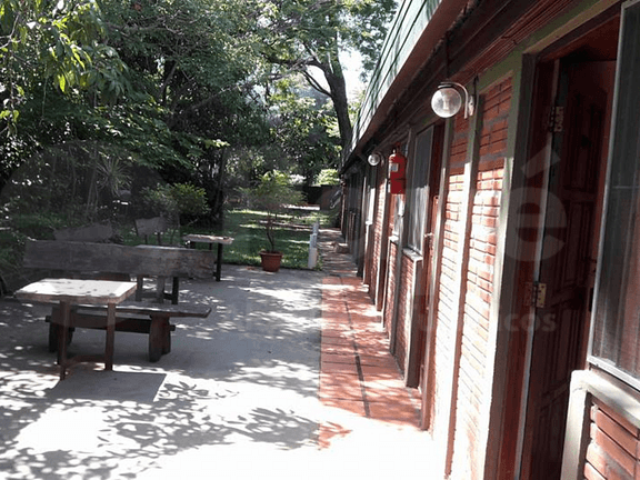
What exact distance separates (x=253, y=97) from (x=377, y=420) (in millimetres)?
15855

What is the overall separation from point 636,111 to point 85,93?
963cm

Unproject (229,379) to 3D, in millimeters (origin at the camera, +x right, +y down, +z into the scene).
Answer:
(-767, 1180, 5683)

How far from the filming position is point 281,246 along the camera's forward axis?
64.7 feet

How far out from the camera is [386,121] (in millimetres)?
9107

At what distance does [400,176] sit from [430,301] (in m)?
2.70

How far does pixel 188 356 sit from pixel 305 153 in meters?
23.5

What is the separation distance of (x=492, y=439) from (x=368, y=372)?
10.1 ft

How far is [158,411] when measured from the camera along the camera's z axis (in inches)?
187

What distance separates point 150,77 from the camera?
12729mm

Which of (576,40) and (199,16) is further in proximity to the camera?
(199,16)

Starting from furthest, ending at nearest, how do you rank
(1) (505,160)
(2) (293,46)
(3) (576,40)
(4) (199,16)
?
1. (2) (293,46)
2. (4) (199,16)
3. (1) (505,160)
4. (3) (576,40)

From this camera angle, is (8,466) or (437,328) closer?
(8,466)

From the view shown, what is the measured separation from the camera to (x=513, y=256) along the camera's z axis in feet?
10.3

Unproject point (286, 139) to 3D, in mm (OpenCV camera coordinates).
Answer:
(-1435, -4240, 28465)

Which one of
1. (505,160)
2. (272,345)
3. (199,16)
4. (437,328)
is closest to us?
(505,160)

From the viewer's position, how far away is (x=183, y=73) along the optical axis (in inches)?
646

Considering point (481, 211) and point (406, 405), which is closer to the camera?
point (481, 211)

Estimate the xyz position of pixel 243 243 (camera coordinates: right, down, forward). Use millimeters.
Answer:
(-2161, 110, 19077)

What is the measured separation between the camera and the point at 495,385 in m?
3.16

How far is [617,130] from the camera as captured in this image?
2028mm

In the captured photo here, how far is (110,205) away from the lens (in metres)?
15.6

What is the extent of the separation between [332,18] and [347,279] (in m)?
10.0
